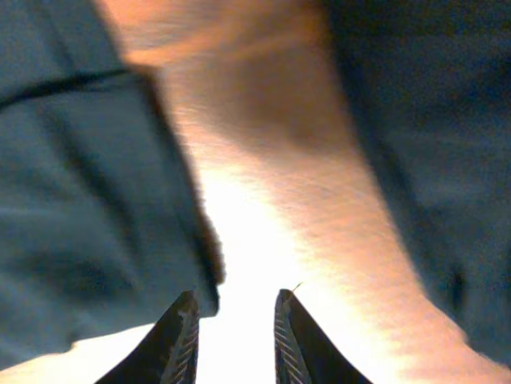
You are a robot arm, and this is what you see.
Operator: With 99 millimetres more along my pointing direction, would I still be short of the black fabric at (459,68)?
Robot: no
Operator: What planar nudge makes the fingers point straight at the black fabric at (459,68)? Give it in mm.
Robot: Adjust 70 millimetres right and 61 millimetres up.
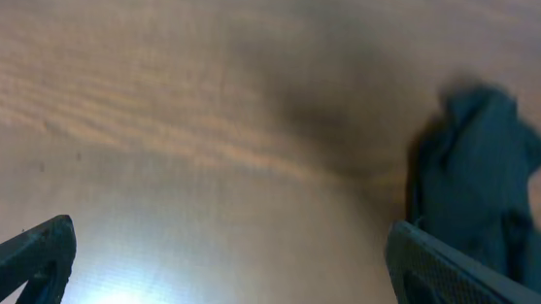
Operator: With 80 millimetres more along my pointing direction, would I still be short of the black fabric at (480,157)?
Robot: yes
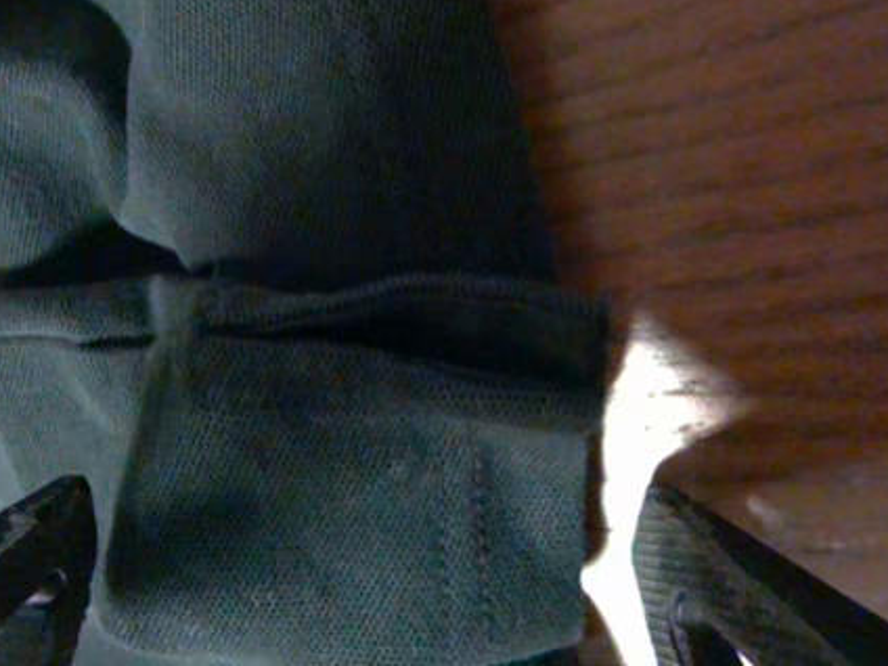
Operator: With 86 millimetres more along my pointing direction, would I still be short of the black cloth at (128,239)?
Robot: no
